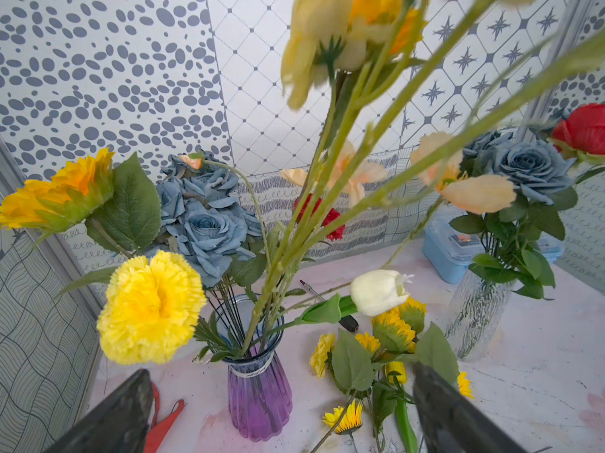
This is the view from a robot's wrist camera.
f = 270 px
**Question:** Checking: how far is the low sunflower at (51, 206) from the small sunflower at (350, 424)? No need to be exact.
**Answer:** 453 mm

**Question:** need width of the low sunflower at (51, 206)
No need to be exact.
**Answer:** Approximately 36 mm.

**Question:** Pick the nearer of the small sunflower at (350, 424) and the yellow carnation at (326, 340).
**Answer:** That's the small sunflower.

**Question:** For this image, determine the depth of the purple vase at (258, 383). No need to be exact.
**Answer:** About 362 mm from the camera.

